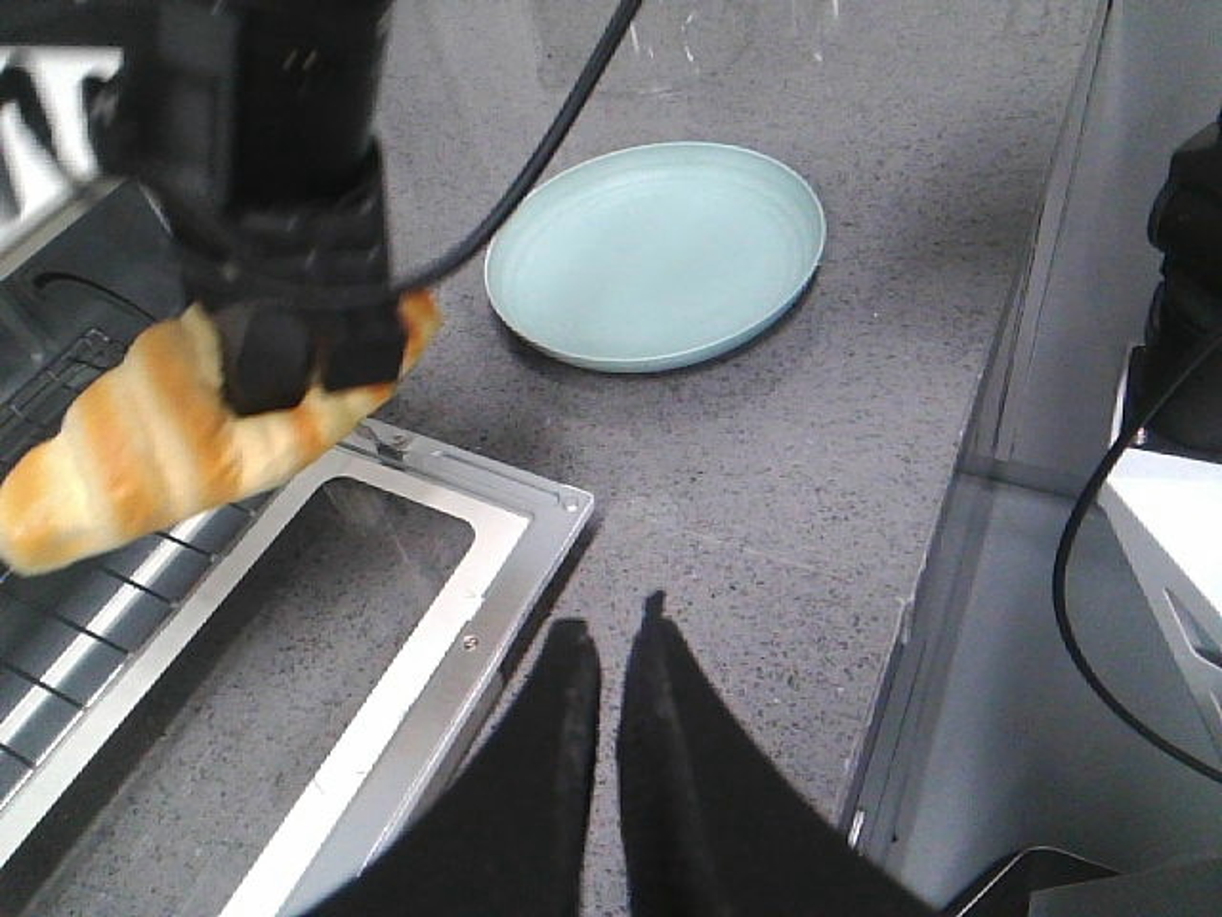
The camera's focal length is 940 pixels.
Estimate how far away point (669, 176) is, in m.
0.612
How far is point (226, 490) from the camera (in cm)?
31.0
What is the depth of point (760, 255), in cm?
55.2
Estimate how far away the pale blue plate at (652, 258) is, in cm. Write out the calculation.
Actual size ≈ 19.5 cm
Edge pixels: (487, 257), (820, 257)
Apparent size = 820 − 487 = 333 px
Depth = focal length × actual size ÷ apparent size = 940 × 19.5 ÷ 333 = 55.0 cm
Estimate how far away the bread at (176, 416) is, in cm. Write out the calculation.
Actual size ≈ 6.0 cm
Edge pixels: (144, 333), (210, 506)
Apparent size = √((210 − 144)² + (506 − 333)²) = 185 px
Depth = focal length × actual size ÷ apparent size = 940 × 6.0 ÷ 185 = 30.5 cm
